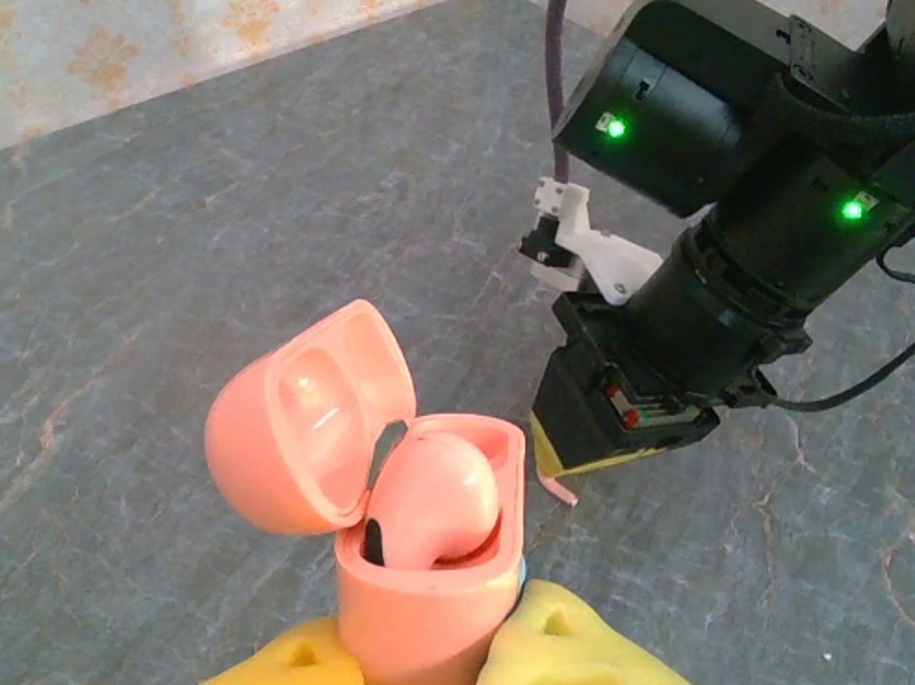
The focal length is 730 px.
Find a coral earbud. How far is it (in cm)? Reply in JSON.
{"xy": [433, 498], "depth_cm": 8.1}
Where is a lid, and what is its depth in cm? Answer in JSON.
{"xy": [284, 466], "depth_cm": 7.3}
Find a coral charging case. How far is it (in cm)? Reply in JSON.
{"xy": [425, 622], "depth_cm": 7.5}
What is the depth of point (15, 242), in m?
0.49
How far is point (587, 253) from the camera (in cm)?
34.5
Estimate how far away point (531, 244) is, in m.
0.37
